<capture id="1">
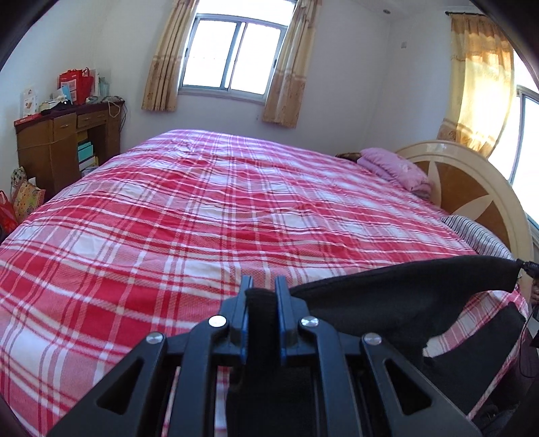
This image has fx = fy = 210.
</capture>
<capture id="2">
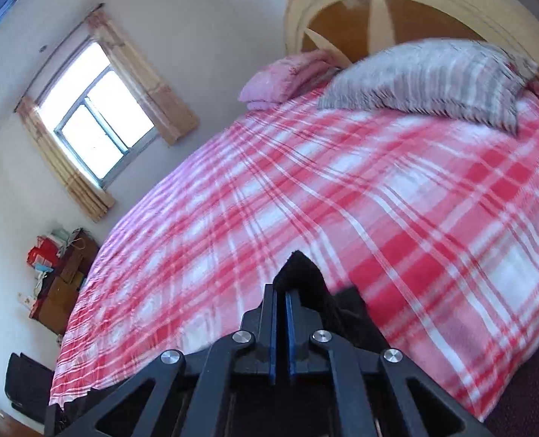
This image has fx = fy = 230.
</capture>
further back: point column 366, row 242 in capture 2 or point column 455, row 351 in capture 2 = point column 366, row 242 in capture 2
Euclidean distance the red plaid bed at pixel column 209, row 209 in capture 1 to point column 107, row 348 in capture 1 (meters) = 0.300
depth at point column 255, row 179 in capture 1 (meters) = 0.575
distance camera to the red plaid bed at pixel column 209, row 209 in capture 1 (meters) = 0.378
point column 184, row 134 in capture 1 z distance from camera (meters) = 1.011
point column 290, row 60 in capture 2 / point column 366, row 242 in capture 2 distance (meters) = 1.121
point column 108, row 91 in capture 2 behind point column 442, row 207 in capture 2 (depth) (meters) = 1.558
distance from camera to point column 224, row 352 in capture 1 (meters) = 0.061
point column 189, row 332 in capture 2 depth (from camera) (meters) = 0.292
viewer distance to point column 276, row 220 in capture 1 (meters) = 0.400
